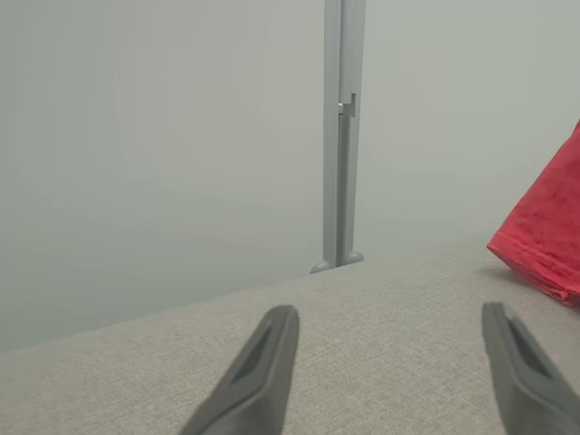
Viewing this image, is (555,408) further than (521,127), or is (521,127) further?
(521,127)

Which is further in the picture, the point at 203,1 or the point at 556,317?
the point at 203,1

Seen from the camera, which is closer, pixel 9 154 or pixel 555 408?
pixel 555 408

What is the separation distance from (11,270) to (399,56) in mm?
592

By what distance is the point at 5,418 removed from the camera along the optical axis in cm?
23.6

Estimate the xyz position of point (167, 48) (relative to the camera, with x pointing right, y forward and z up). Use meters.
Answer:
(-0.130, 0.582, 0.185)

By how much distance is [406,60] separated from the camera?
755mm

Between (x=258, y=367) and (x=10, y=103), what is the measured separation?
0.52 m

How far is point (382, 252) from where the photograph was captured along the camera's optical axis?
829 mm

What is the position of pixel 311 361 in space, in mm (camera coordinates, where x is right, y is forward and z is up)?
(12, 260, -82)

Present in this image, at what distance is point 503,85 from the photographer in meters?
0.86

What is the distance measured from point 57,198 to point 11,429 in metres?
0.36

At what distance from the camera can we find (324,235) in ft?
2.46

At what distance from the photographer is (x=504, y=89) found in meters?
0.87

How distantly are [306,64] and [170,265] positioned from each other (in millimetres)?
325

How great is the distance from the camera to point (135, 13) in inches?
21.96

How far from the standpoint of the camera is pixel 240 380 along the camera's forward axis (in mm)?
79

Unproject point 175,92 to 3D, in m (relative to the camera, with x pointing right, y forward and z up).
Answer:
(-0.126, 0.594, 0.141)

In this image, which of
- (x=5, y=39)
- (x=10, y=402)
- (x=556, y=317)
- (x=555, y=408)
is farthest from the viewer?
(x=5, y=39)

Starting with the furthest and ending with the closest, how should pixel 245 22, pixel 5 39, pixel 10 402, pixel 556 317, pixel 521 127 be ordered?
pixel 521 127 > pixel 245 22 > pixel 5 39 > pixel 556 317 > pixel 10 402

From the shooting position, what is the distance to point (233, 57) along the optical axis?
0.62m

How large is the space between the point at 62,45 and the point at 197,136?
15.6 centimetres

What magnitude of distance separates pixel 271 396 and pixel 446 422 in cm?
16.0
